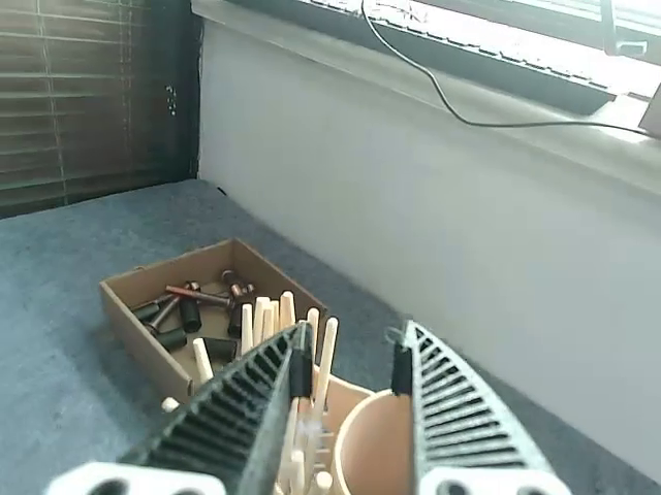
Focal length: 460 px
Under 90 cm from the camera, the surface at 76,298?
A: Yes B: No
A
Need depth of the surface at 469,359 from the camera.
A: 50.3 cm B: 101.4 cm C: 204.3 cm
A
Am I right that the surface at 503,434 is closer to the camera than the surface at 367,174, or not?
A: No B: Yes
B
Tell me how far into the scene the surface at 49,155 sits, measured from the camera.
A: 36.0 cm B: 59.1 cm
B
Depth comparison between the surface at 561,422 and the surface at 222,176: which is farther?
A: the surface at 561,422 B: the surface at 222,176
B
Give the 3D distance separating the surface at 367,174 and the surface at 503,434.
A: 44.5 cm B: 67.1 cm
A
